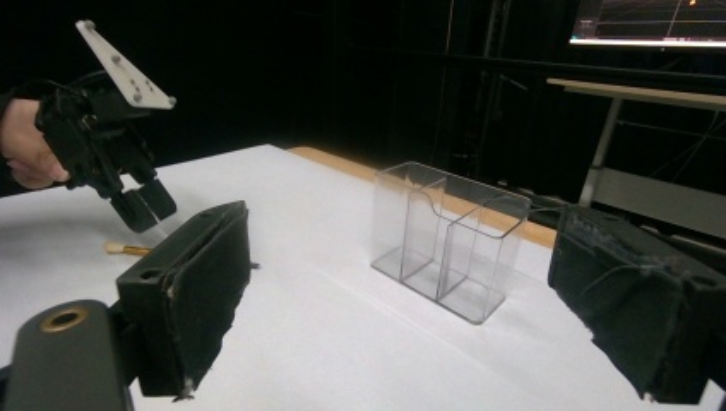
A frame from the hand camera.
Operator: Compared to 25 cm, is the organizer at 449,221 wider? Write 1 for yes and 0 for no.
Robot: 0
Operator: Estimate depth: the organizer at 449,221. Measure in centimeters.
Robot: about 30.2 cm
